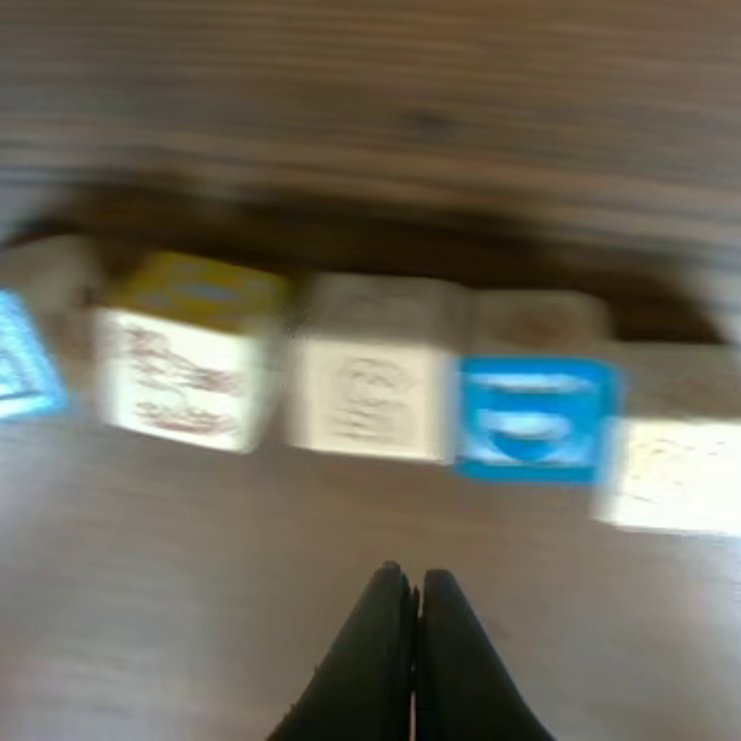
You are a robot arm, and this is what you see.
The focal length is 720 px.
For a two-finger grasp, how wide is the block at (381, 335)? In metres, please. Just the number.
0.031
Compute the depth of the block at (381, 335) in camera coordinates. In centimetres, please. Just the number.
14.3
